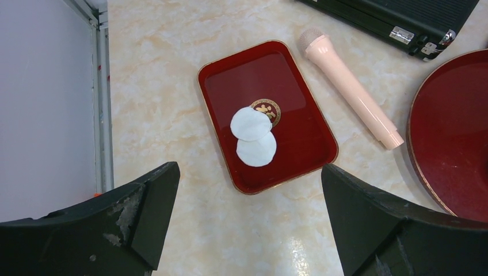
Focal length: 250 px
I want to know how far the round red plate near (x=448, y=122) is from the camera. Reply in plain English. 37.8 cm or so.
In this image, is the small red tray near (x=255, y=79) narrower than 36 cm? Yes
If I drew a straight line from the small red tray near (x=255, y=79) to the round red plate near (x=448, y=122), how long would it be? Reply in plain English. approx 31.1 cm
